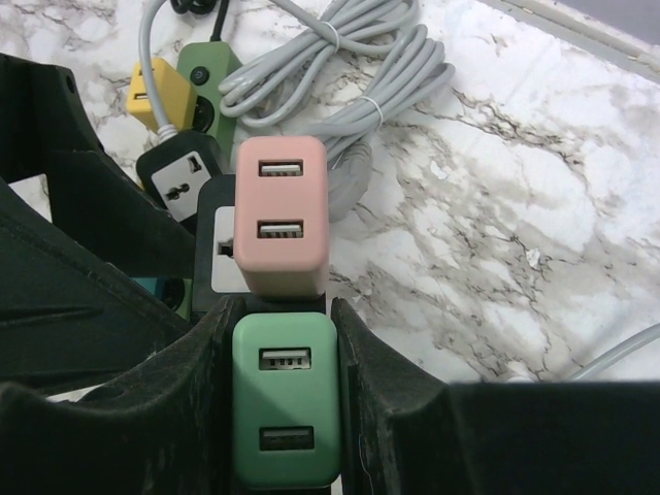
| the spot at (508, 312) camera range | 29.6 cm |
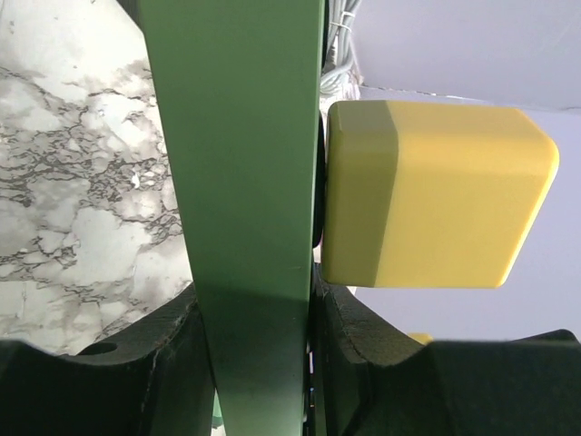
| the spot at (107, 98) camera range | 19.6 cm |
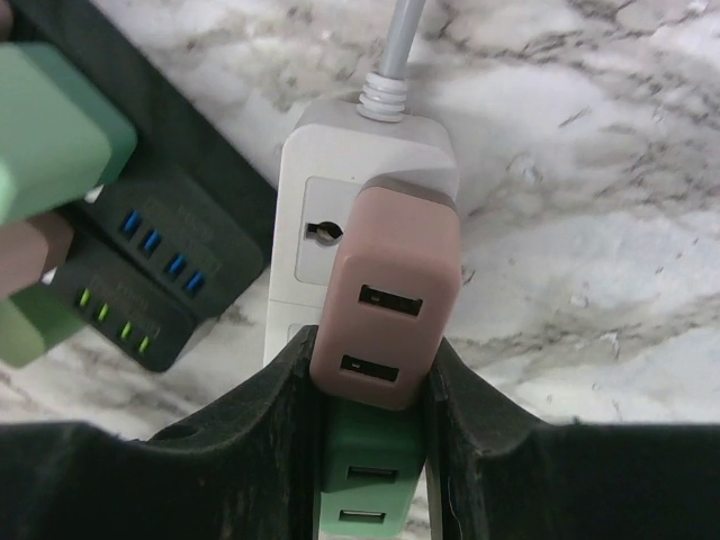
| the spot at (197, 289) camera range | 18.8 cm |
